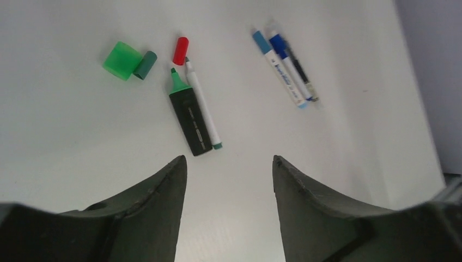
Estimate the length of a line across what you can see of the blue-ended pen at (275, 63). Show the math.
Actual size ~ 12.5 cm
Edge pixels: (254, 31), (304, 107)
Size in the image = sqrt((304 - 254)**2 + (107 - 31)**2) = 91 px
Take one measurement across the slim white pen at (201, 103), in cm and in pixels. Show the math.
Actual size ~ 10.7 cm
Edge pixels: (185, 61), (219, 148)
Size in the image = sqrt((219 - 185)**2 + (148 - 61)**2) = 93 px
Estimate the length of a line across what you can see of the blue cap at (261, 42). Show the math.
Actual size ~ 3.0 cm
Edge pixels: (255, 32), (268, 52)
Size in the image = sqrt((268 - 255)**2 + (52 - 32)**2) = 24 px
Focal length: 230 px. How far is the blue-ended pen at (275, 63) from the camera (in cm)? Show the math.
Distance = focal length * actual size / size in the image = 230 * 12.5 / 91 = 31.6 cm
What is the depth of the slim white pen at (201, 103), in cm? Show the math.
Distance = focal length * actual size / size in the image = 230 * 10.7 / 93 = 26.5 cm
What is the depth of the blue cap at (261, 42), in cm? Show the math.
Distance = focal length * actual size / size in the image = 230 * 3.0 / 24 = 28.8 cm
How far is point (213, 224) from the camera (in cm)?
27.0
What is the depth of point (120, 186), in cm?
23.2
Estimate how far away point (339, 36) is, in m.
0.387
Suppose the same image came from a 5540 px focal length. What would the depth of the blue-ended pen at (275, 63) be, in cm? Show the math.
Distance = focal length * actual size / size in the image = 5540 * 12.5 / 91 = 761.0 cm
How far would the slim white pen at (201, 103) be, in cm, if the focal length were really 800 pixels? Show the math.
Distance = focal length * actual size / size in the image = 800 * 10.7 / 93 = 92.0 cm
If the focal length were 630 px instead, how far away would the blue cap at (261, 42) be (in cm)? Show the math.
Distance = focal length * actual size / size in the image = 630 * 3.0 / 24 = 78.8 cm
